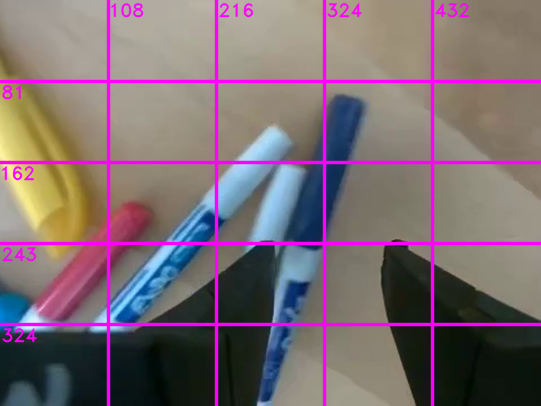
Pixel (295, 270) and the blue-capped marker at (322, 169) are 3 cm apart.
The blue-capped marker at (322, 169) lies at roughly 11 cm from the camera.
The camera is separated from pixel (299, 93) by 11 cm.
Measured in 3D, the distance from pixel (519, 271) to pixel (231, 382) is 11 cm.
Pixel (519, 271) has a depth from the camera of 12 cm.
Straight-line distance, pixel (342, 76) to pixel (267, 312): 7 cm.
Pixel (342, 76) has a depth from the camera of 11 cm.
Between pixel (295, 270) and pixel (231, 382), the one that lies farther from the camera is pixel (295, 270).
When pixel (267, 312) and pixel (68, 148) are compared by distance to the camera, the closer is pixel (267, 312).
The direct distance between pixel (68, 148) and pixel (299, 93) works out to 8 cm.
